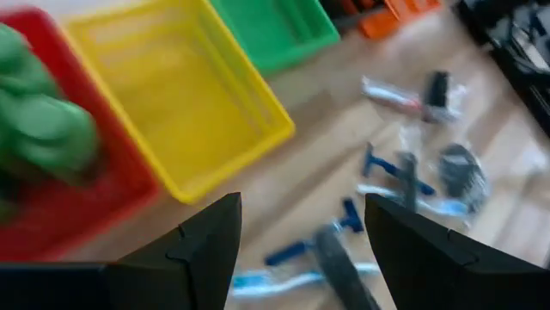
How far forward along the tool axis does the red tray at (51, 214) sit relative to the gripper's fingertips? 7.6 centimeters
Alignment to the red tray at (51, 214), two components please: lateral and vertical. 17.4 centimeters to the left; 5.2 centimeters down
